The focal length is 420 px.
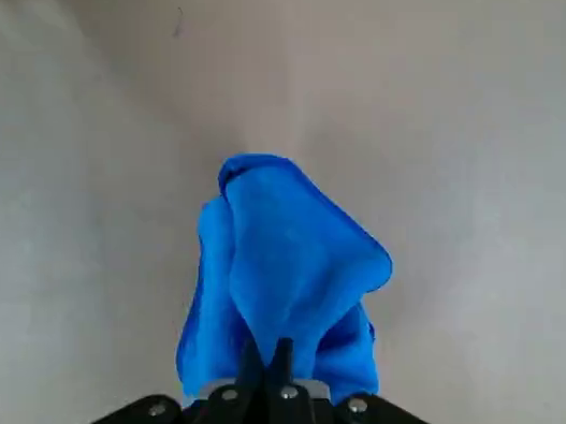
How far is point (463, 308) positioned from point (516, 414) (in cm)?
10.1

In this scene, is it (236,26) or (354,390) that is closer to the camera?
(354,390)

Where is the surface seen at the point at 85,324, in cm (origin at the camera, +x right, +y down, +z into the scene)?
(-15.2, 8.7, 32.4)

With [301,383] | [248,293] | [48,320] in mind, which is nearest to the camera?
[301,383]

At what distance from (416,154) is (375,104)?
0.156 ft

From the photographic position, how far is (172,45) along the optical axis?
300 millimetres

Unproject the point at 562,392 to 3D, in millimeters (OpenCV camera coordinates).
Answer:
(224, 145, 325)

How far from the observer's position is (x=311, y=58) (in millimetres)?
299

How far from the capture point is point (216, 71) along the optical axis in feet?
0.99

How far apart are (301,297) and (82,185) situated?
22.5 cm

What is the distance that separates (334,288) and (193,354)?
6.6 cm

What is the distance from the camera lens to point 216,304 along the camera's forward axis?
17.1cm

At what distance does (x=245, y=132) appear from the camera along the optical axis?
12.04 inches

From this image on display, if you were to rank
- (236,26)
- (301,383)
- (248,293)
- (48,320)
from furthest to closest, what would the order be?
(48,320) > (236,26) > (248,293) > (301,383)

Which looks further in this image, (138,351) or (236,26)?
(138,351)

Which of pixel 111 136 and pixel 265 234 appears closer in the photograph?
pixel 265 234

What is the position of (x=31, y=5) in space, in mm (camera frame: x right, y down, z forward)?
(-178, -146, 298)

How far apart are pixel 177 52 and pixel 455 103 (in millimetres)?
206

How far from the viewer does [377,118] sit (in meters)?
0.30

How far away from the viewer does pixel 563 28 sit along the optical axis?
0.965 feet

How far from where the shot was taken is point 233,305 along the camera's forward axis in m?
0.17

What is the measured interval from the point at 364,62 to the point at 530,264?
7.85 inches

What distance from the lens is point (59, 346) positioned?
1.069 ft
